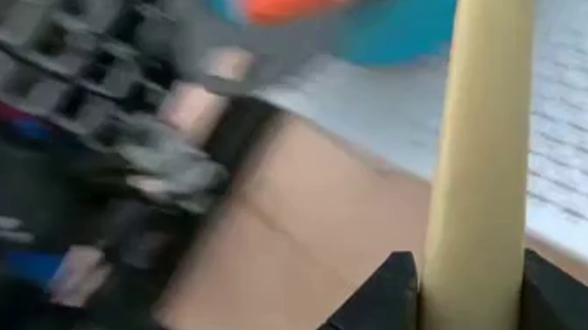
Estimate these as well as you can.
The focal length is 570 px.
How far from the spot at (546,181) is the spot at (79,71)? Measure in mm. Roughly is fine. Around 2010 mm.
How far from the spot at (262,288) is the spot at (562,190)? Measure in mm. Roughly is fine. Around 326 mm.
How far from the spot at (430,120) is the spot at (513,251)? Measure in mm. Roughly is fine. Around 177 mm.
depth of the spot at (562,190)
Measure in mm. Roughly is fine. Around 198 mm.
At what distance from the camera does the spot at (79,71) appear? Measure in mm. Roughly is fine. Around 2029 mm.
Seen from the camera, which is farther off, the spot at (262,288) or the spot at (430,120)? The spot at (262,288).
